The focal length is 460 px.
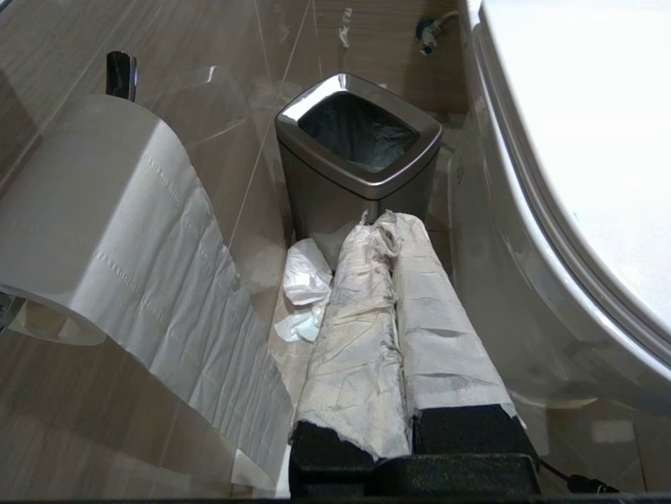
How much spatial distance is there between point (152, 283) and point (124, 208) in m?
0.04

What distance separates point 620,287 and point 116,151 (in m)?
0.35

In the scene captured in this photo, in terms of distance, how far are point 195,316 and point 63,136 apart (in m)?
0.12

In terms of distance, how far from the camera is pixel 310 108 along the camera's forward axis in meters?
0.71

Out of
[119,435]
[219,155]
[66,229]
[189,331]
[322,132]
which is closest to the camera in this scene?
[66,229]

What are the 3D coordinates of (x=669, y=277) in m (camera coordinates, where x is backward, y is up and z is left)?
(-0.336, -0.019, -0.251)

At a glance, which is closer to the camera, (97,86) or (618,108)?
(97,86)

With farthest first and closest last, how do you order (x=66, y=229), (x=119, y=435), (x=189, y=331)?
(x=119, y=435) → (x=189, y=331) → (x=66, y=229)

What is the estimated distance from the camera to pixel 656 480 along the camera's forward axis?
2.121 ft

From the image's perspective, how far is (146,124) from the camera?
217mm

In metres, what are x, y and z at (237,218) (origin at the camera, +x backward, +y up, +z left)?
(-0.601, 0.044, 0.130)

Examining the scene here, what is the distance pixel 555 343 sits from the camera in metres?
0.46

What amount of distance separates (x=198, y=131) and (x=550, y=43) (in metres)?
0.39

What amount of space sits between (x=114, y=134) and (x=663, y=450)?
2.725ft

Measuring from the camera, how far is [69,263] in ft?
0.57

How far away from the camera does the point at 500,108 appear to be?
473 millimetres

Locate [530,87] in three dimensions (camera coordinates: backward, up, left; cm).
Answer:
(-45.4, 16.5, -19.5)

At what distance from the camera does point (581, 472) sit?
0.66m

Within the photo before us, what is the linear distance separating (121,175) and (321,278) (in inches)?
25.61

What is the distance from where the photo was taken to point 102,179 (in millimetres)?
195

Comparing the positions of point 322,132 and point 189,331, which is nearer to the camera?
point 189,331

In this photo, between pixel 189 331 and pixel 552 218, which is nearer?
pixel 189 331

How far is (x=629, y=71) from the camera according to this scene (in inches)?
18.15
